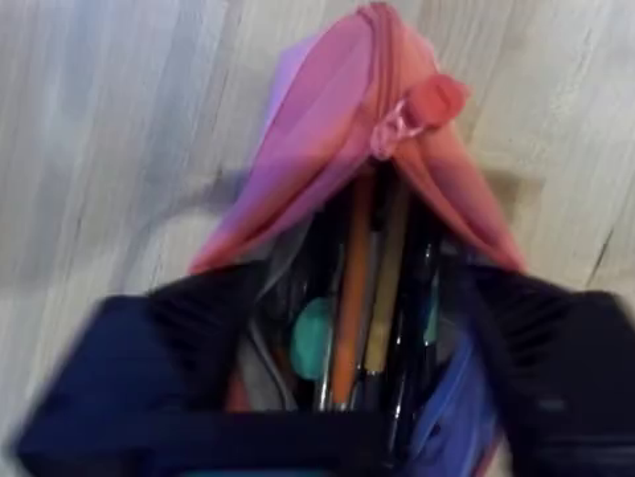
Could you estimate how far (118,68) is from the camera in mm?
250

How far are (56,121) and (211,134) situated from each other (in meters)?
0.078

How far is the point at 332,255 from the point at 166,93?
12.1cm

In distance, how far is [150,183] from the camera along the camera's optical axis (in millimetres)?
261

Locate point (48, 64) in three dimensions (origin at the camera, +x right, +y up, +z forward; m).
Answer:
(-0.134, 0.087, 0.252)

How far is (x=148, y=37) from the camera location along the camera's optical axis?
24.7cm

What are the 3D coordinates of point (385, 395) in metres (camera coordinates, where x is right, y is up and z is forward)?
(0.032, -0.073, 0.225)

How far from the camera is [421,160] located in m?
0.182

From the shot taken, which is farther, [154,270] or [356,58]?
[154,270]

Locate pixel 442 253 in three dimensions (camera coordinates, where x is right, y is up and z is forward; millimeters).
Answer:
(56, -7, 215)

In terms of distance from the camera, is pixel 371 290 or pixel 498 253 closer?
pixel 498 253

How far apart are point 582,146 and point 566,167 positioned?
0.045ft

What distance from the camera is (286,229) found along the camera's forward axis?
0.206 m

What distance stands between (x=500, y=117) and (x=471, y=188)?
0.081 metres

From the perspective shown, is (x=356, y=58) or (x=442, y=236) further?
(x=442, y=236)

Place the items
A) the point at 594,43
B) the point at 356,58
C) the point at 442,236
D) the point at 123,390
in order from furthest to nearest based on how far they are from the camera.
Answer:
1. the point at 594,43
2. the point at 442,236
3. the point at 356,58
4. the point at 123,390

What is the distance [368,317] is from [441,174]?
0.249 ft

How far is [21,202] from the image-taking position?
0.872 feet

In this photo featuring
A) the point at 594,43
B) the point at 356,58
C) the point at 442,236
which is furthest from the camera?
the point at 594,43

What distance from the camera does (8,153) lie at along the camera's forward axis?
26.1cm

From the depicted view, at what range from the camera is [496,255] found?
190 mm

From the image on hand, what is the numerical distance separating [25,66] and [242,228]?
0.498 ft

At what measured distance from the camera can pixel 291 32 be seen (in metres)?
0.243
